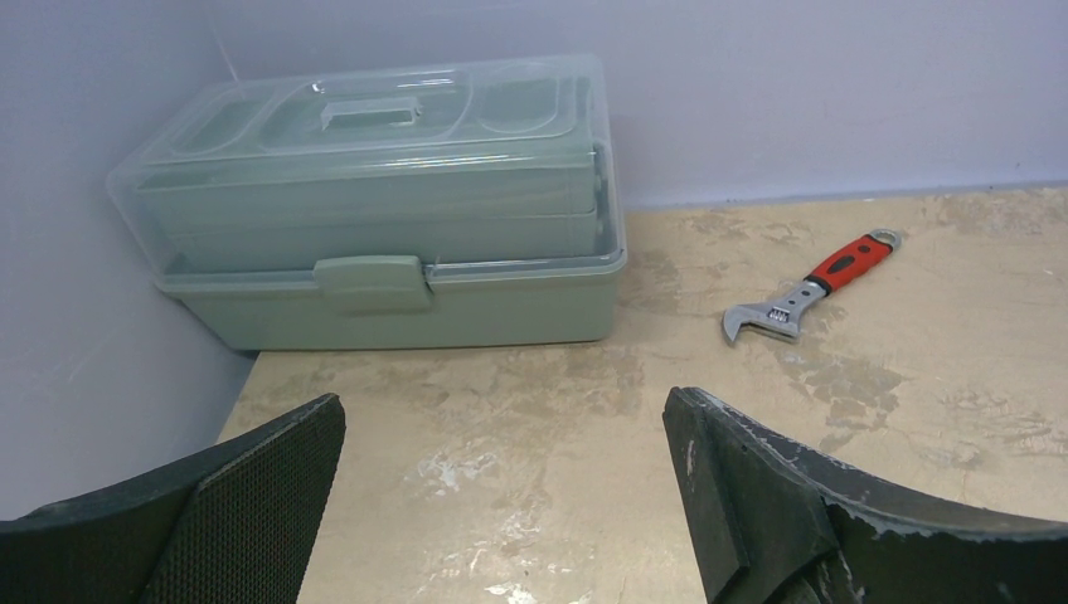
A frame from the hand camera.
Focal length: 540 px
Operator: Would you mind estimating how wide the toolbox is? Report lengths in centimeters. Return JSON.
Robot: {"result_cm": 26.1}
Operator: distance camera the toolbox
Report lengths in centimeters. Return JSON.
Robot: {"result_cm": 42.8}
